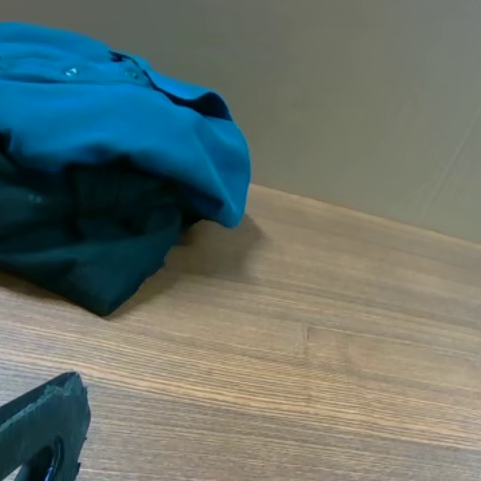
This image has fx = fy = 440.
right shift needed to reach the blue fabric near <67, 100>? Reply YES or NO. Answer: NO
right shift needed to reach the cloth near <79, 226>? Reply YES or NO. Answer: NO
Teleop question: on the wrist feed, do I drive up or down to aim at the blue fabric near <67, 100>? Answer: up
